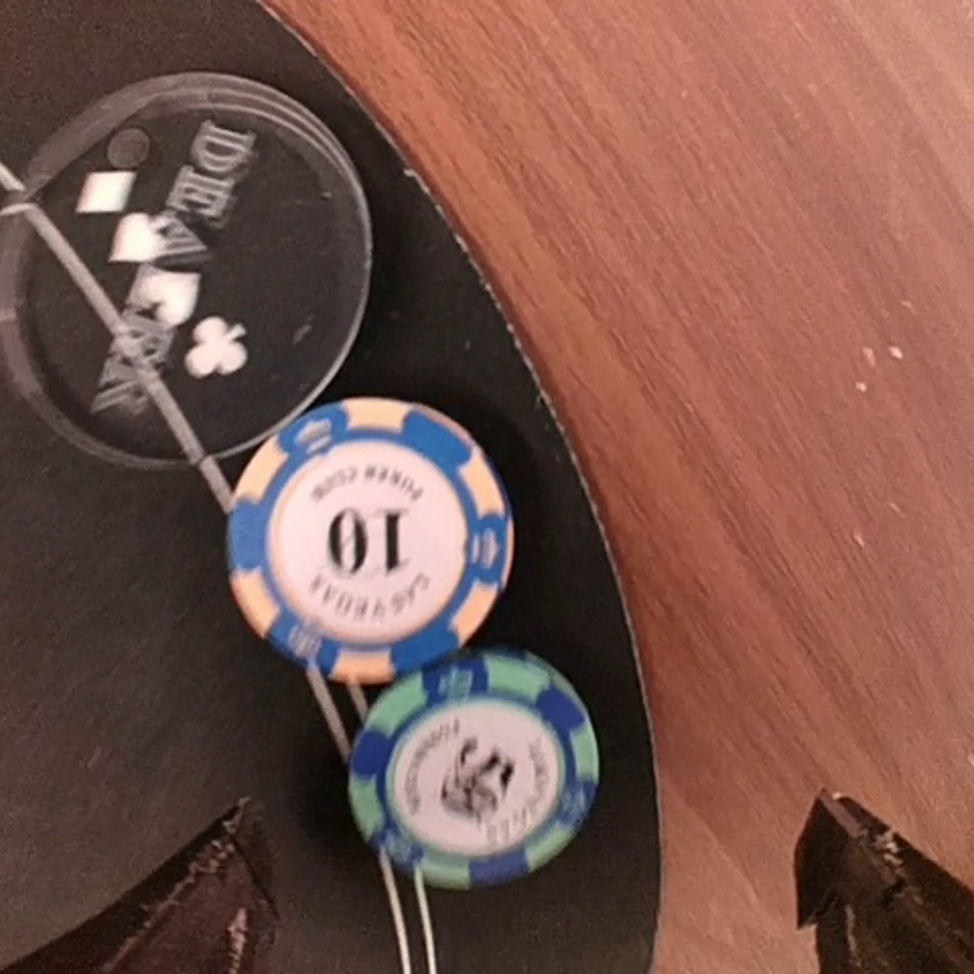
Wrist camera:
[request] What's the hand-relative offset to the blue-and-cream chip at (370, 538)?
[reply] 2.5 cm to the left, then 4.2 cm up, then 2.1 cm forward
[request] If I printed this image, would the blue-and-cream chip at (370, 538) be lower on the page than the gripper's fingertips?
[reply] no
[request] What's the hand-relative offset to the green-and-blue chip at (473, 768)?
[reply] 1.1 cm to the left, then 0.7 cm up, then 1.1 cm forward
